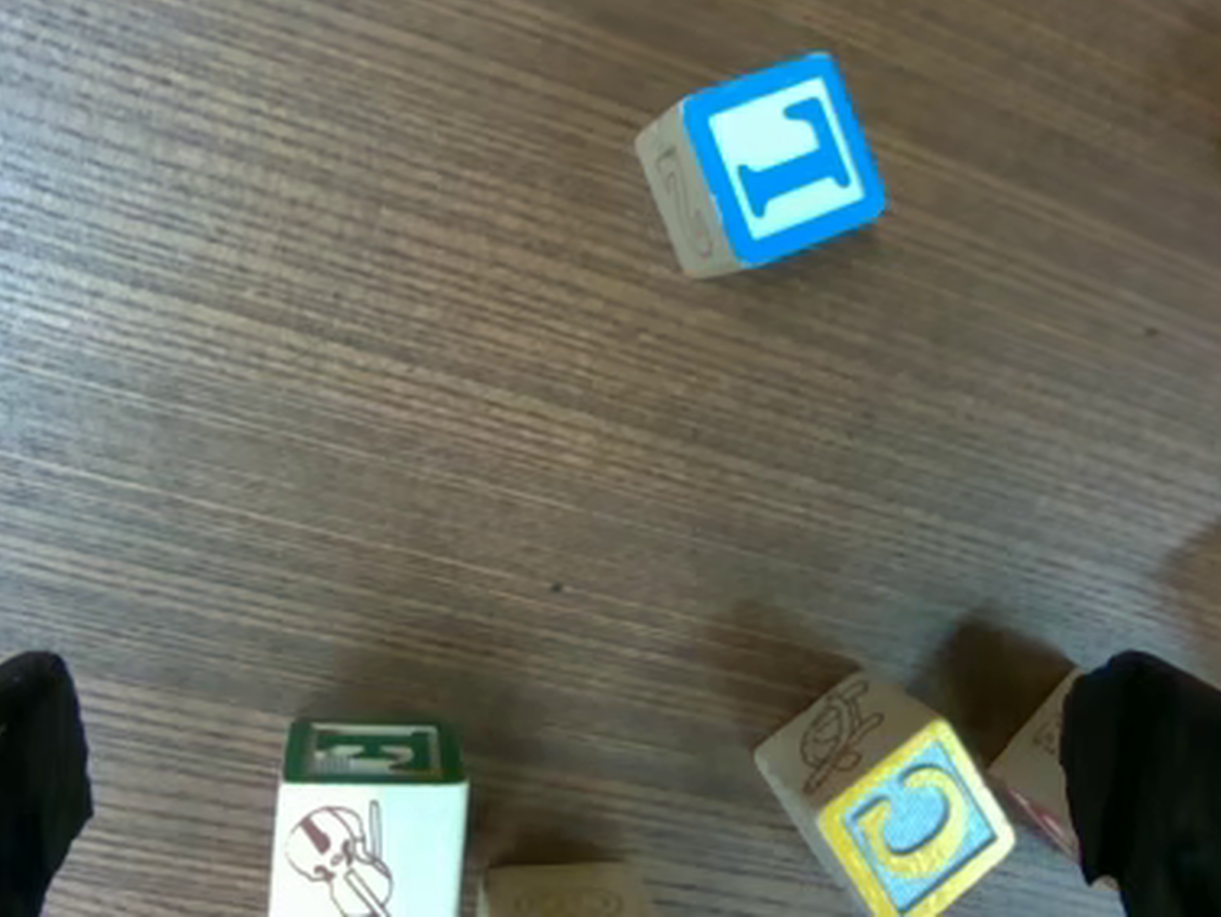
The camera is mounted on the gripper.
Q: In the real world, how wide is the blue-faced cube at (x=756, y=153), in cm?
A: Looks like 4.0 cm.
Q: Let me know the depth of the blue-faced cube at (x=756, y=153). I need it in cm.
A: 18.0 cm or so.
